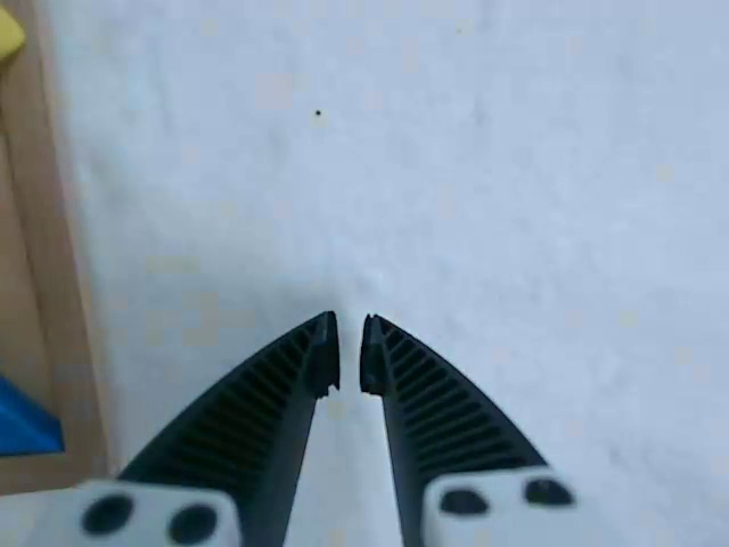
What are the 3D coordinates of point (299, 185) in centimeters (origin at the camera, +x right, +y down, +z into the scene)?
(-1.9, -2.2, 12.7)

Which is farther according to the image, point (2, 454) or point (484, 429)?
point (2, 454)

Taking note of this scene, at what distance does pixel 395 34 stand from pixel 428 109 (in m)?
0.019

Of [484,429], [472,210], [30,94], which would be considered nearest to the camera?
[484,429]

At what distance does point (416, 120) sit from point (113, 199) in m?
0.076

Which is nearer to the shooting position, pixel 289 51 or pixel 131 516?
pixel 131 516

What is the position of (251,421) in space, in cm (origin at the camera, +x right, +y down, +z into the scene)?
(-2.3, 2.7, 9.3)

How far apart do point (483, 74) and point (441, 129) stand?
0.70 inches

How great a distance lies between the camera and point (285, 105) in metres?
0.123

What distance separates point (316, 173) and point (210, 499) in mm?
79

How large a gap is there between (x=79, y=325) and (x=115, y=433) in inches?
1.16

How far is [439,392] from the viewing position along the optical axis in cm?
10.0

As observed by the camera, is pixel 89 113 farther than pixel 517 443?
Yes

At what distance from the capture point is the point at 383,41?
12.3cm

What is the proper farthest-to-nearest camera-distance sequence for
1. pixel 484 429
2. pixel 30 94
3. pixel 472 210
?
pixel 472 210
pixel 30 94
pixel 484 429

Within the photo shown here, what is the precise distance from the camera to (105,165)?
0.393ft

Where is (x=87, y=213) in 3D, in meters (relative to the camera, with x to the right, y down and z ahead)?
(-0.067, -0.014, 0.120)

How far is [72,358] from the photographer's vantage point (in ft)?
0.412

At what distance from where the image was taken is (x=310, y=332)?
0.395 feet

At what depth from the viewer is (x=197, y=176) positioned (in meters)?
0.123

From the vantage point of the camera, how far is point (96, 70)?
0.379 ft

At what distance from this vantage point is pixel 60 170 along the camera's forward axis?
11.7 centimetres
